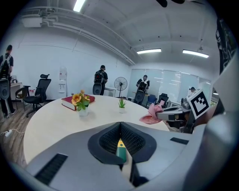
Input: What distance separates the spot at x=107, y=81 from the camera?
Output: 3.26 meters
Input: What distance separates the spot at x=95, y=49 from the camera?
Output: 2.31 meters
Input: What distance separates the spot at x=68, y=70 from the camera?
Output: 1.76 meters
